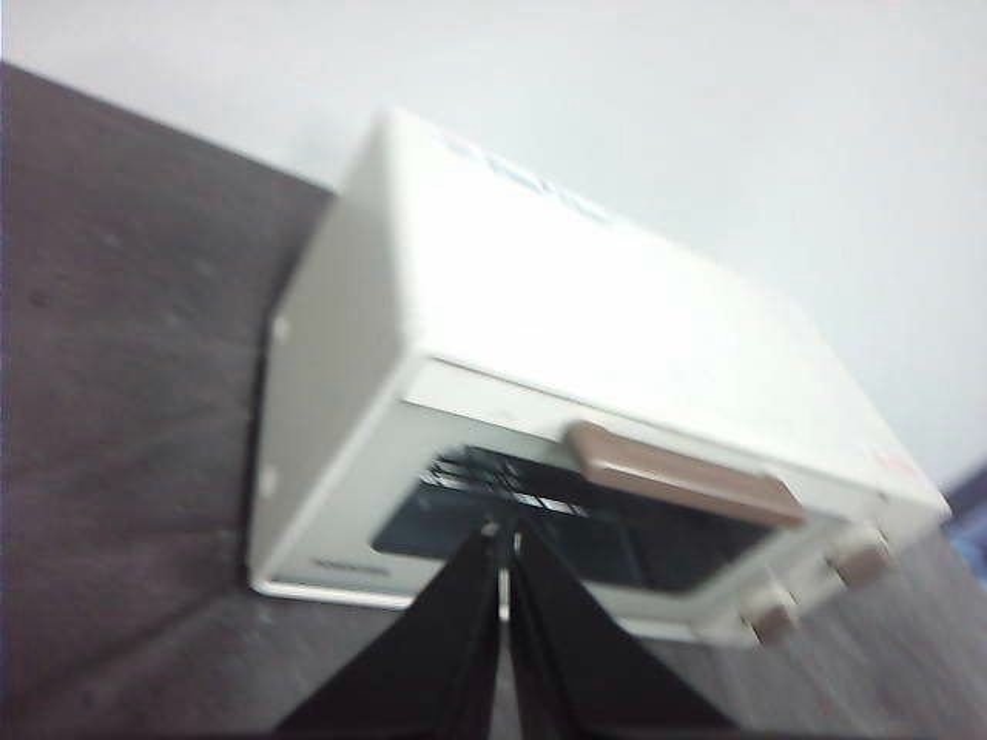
Is the beige handle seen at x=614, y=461 positioned to the left or right of the gripper in this frame?
Answer: right
Could you estimate how far the beige handle is from the camera in millimeters? Roughly is fine.
Answer: 277
